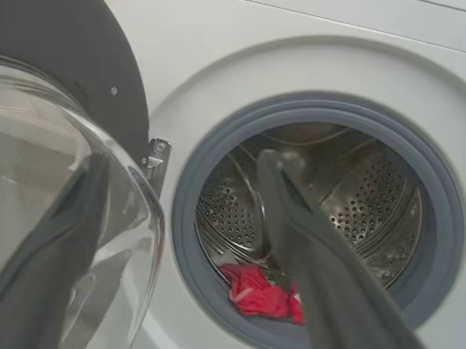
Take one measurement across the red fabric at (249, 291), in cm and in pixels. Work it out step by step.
True size ≈ 8.2 cm
Endpoints: (230, 291), (284, 291)
Apparent size = 284 - 230 = 54 px
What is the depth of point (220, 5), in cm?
41.9
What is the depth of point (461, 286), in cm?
42.7
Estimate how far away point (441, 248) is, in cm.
42.2
